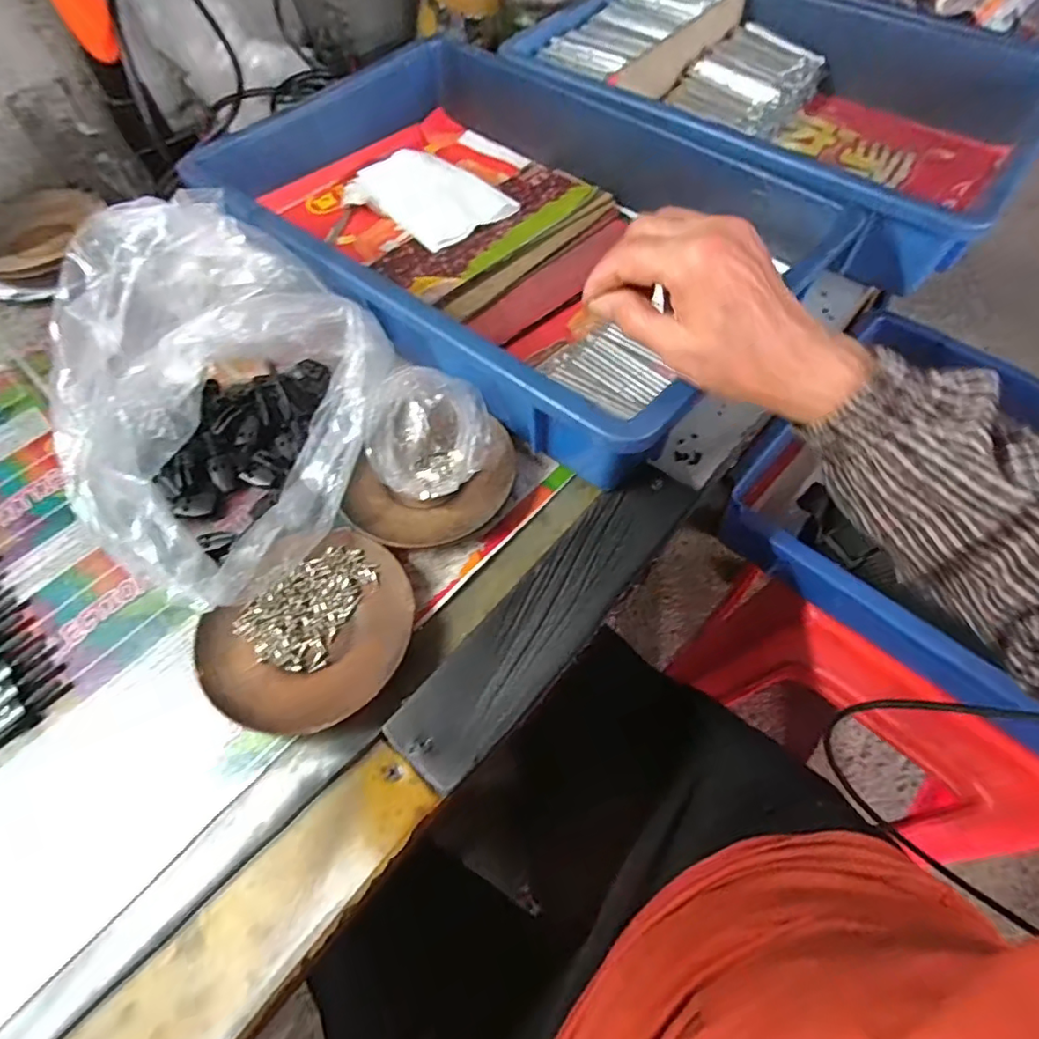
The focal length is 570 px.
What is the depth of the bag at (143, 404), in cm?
34.2
